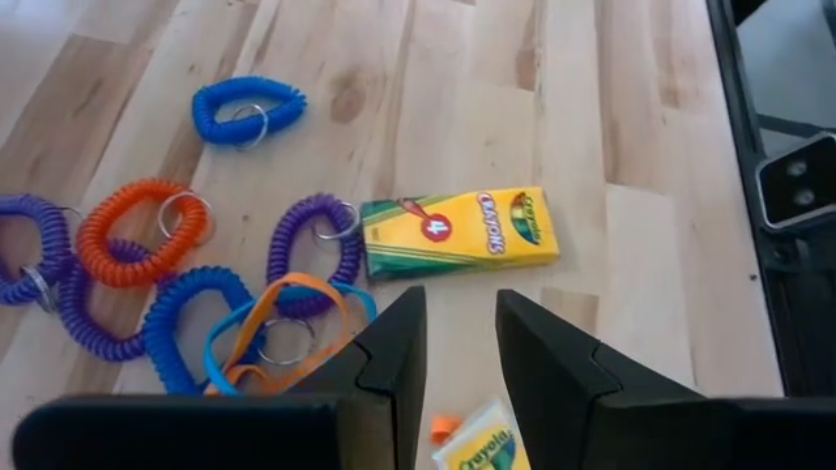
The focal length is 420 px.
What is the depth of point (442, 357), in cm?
19.7
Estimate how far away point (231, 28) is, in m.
0.247
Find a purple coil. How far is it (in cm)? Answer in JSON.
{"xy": [303, 307], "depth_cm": 18.7}
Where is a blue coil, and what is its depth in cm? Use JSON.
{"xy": [230, 132], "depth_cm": 21.3}
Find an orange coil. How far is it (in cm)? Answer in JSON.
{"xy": [120, 274], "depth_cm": 16.8}
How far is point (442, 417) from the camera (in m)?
0.186
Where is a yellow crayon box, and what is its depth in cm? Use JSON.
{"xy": [477, 230], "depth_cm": 21.0}
